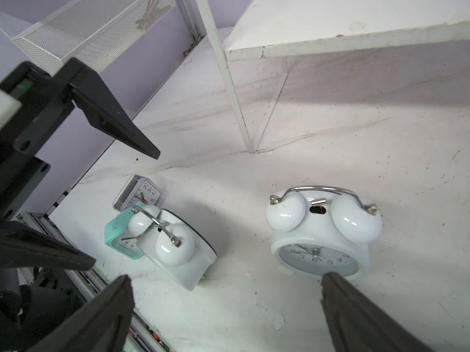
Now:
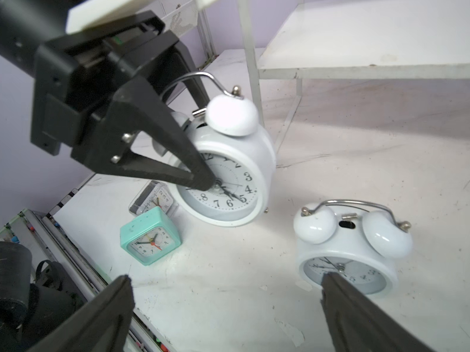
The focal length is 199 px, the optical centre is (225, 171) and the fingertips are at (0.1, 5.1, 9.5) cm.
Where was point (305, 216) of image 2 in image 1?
[274, 204]
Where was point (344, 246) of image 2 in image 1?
[314, 232]
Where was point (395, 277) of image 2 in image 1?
[366, 260]
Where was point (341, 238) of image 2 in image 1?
[311, 224]
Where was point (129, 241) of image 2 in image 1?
[113, 238]
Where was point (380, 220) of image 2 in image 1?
[348, 204]
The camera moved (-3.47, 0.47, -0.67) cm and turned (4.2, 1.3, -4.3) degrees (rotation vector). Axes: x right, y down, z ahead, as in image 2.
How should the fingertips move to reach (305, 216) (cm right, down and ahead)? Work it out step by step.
Match in image 1: (274, 204)
Lens distortion: small
Corrected for the turn = (274, 204) rotated by (-4.2, -1.3, 4.3) degrees = (267, 222)
Shift in x = 267 - 305 = -38 px
Pixels from centre = 267 - 225 = 42 px
Depth = (focal length * move right - pixels from centre * move ahead) / shift = (199 * (-3.47) - 42 * (-0.67)) / (-38) = (-690.53 - (-28.14)) / (-38) = -662.39 / (-38) = 17.4 cm
Right of the camera ~ 7.0 cm
Down from the camera ~ 3.7 cm
From the fingertips = (right, down, depth) - fingertips = (7.0, 3.7, 17.4) - (0.1, 5.1, 9.5) = (6.9, -1.4, 7.9) cm
Would the fingertips close on that exact spot? no
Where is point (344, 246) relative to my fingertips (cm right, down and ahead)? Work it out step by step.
Match in image 1: (314, 232)
Lens distortion: small
Corrected for the turn = (314, 232) rotated by (-4.2, -1.3, 4.3) degrees = (306, 254)
Shift in x = 306 - 344 = -38 px
Pixels from centre = 306 - 225 = 81 px
Depth = (focal length * move right - pixels from centre * move ahead) / shift = (199 * (-3.47) - 81 * (-0.67)) / (-38) = (-690.53 - (-54.27)) / (-38) = -636.26 / (-38) = 16.7 cm
Right of the camera ~ 10.0 cm
Down from the camera ~ 5.9 cm
From the fingertips = (right, down, depth) - fingertips = (10.0, 5.9, 16.7) - (0.1, 5.1, 9.5) = (9.9, 0.8, 7.2) cm
Would the fingertips close on that exact spot? no
